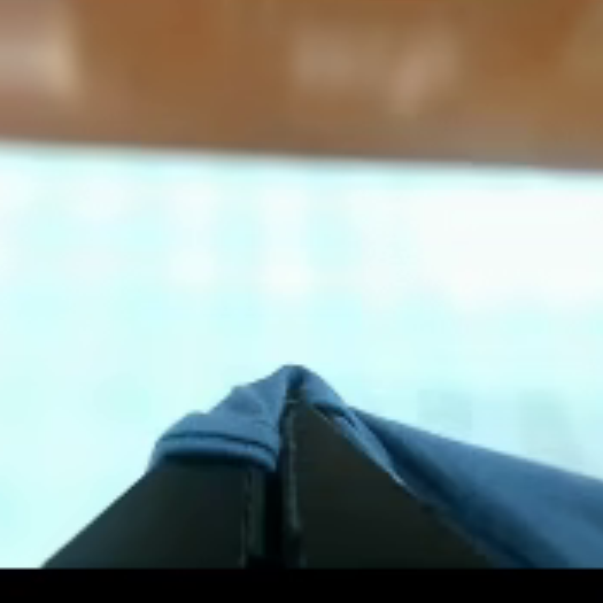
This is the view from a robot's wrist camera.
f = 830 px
camera to the spot at [149, 356] distance pls

606 millimeters from the camera.

What distance is the spot at [98, 329] from the camera at?

Depth: 611 millimeters.

depth from camera for the spot at [573, 360]

The spot at [573, 360] sits about 660 millimeters away.

i need the depth for the spot at [287, 184]

It's 705 millimeters away.

